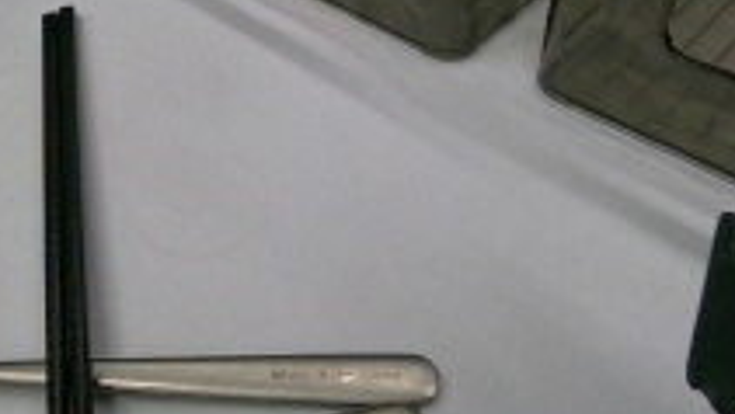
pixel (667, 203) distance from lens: 8 in
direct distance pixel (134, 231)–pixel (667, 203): 6 in
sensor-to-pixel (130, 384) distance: 7 in
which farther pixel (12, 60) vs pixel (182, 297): Pixel (12, 60)
